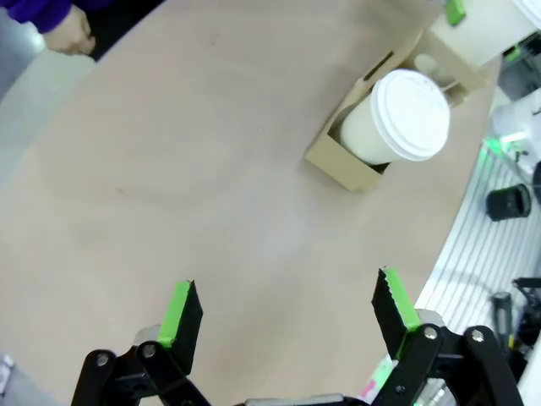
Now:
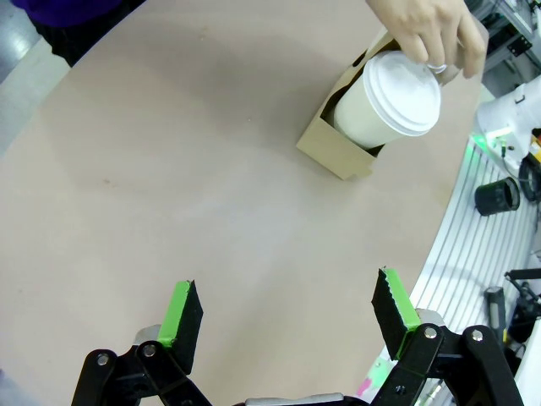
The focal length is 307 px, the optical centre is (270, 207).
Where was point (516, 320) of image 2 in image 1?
[523, 326]
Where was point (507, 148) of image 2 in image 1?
[521, 153]
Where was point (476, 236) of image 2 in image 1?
[485, 242]
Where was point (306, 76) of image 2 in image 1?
[318, 86]
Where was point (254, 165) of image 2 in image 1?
[265, 177]
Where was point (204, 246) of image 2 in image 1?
[216, 255]
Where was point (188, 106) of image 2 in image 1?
[201, 118]
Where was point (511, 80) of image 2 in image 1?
[530, 78]
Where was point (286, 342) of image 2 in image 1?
[292, 346]
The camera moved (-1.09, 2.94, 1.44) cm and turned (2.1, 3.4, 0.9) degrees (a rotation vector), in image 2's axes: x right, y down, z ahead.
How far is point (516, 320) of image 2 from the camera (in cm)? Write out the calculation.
Same point in image 1: (523, 326)
Lens distortion: too large to triangulate
Depth ≈ 62.7 cm
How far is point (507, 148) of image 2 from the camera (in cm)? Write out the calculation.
Same point in image 1: (521, 153)
Lens distortion: too large to triangulate
Depth ≈ 66.3 cm
